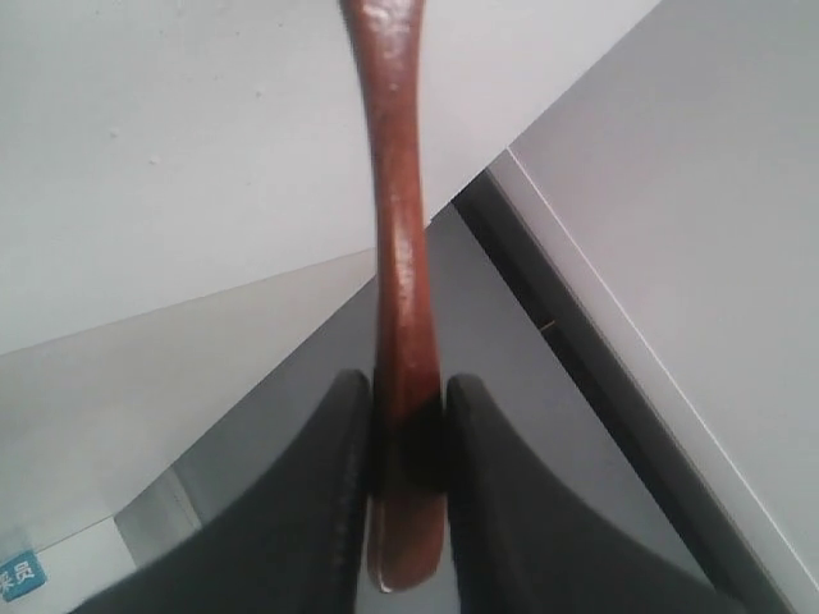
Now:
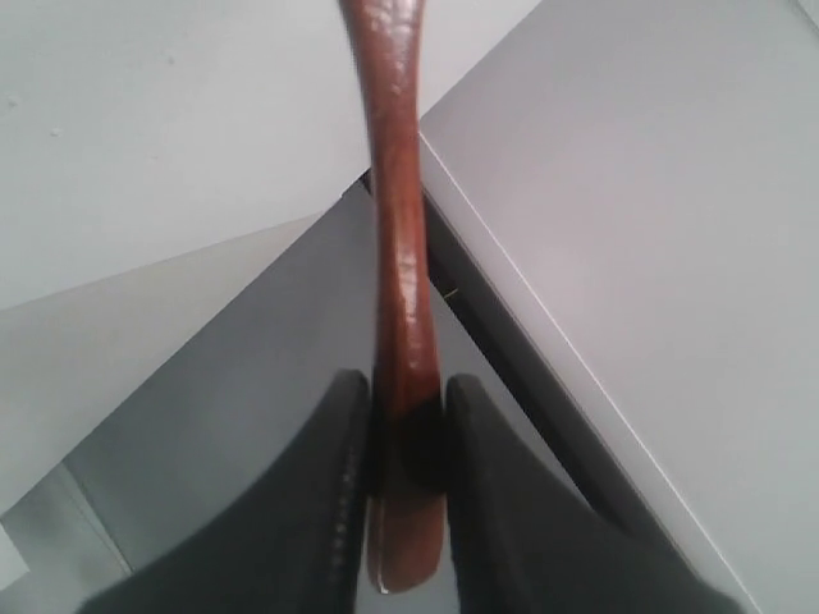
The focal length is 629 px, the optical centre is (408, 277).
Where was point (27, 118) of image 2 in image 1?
[126, 148]
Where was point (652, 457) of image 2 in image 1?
[766, 509]
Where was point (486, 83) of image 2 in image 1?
[585, 108]
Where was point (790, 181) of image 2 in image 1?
out of view
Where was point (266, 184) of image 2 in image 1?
[353, 210]
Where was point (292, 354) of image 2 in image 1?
hidden
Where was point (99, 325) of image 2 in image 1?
[198, 341]
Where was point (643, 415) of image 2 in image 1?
[756, 462]
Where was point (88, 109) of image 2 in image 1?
[181, 140]
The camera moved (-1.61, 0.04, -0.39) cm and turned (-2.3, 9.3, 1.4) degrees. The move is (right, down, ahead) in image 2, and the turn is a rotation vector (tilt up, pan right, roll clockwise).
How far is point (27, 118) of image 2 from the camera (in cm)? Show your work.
In image 1: (126, 148)
Lens distortion: small
Without the rotation = (126, 148) rotated by (2.3, -9.3, -1.4) degrees = (-15, 117)
Disparity in x = -15 - 27 = -42 px
Pixels from centre = -15 - 408 = -423 px
Depth = (focal length · move right - pixels from centre · move ahead) / disparity = (629 · (-1.61) - (-423) · (-0.39)) / (-42) = (-1012.69 - 164.97) / (-42) = -1177.66 / (-42) = 28.0 cm
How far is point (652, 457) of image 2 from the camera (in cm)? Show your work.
In image 1: (766, 509)
Lens distortion: small
Without the rotation = (766, 509) rotated by (2.3, -9.3, -1.4) degrees = (642, 458)
Disparity in x = 642 - 652 = -10 px
Pixels from centre = 642 - 408 = 234 px
Depth = (focal length · move right - pixels from centre · move ahead) / disparity = (629 · (-1.61) - 234 · (-0.39)) / (-10) = (-1012.69 - (-91.26)) / (-10) = -921.43 / (-10) = 92.1 cm
